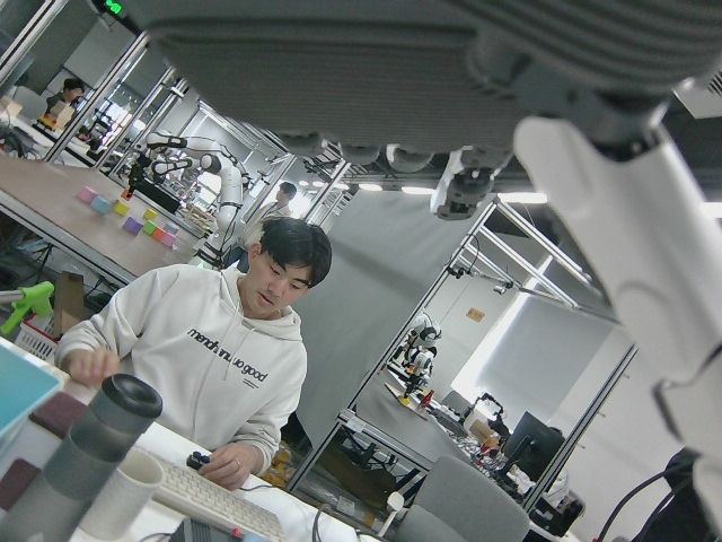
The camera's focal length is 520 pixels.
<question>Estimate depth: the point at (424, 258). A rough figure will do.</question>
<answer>266cm</answer>
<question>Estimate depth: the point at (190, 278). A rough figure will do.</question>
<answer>133cm</answer>
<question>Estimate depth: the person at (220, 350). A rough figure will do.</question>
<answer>128cm</answer>
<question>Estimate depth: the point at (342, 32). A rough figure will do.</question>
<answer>8cm</answer>
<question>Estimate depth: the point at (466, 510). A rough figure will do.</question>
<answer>219cm</answer>
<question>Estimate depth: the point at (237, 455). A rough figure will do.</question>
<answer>108cm</answer>
